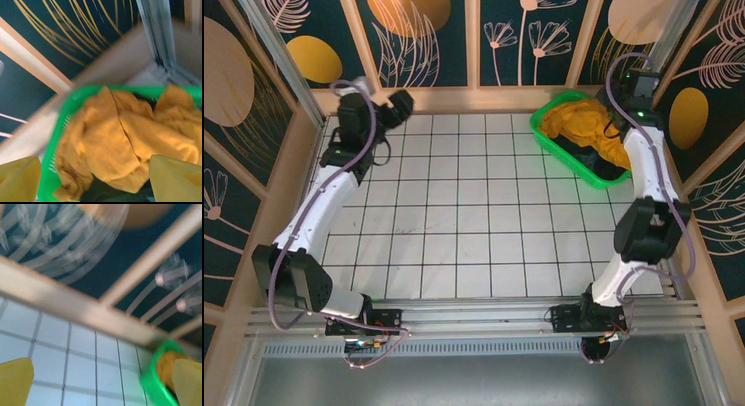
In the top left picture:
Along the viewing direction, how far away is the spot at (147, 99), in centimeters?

30.4 cm.

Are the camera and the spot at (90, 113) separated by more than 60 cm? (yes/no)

No.

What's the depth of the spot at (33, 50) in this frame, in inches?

11.6 in.

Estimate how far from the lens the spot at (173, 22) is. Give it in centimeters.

35.4 cm.

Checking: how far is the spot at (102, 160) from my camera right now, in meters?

0.270 m.

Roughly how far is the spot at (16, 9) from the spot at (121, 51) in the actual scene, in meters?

0.237 m.

